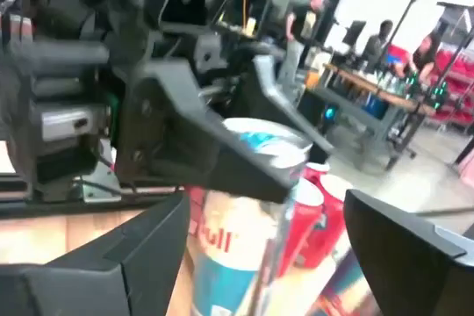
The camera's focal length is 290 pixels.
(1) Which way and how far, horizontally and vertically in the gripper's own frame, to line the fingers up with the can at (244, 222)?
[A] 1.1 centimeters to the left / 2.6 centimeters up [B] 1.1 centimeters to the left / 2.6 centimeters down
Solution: [B]
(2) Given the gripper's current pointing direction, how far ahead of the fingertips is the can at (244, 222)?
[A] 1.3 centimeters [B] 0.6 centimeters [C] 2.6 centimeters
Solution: [C]
